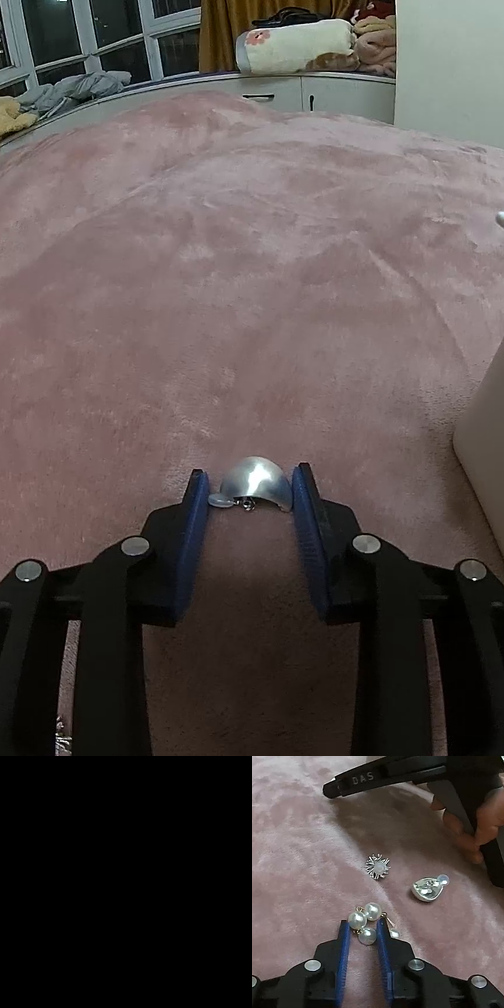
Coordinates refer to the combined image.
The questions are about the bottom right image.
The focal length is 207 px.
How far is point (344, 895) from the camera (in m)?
0.13
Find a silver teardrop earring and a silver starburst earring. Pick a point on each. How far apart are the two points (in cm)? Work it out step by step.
Silver teardrop earring: at (427, 891), depth ≈ 14.7 cm
Silver starburst earring: at (378, 866), depth ≈ 16.0 cm
Gap in the image plane ≈ 4.0 cm
Depth gap = 16.0 - 14.7 = 1.3 cm
Straight-line distance = √(gap in the image plane² + depth gap²) = √(4.0² + 1.3²) = 4.2 cm
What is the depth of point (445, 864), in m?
0.18
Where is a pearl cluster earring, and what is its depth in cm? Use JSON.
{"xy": [368, 923], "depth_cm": 12.4}
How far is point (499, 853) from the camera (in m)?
0.14
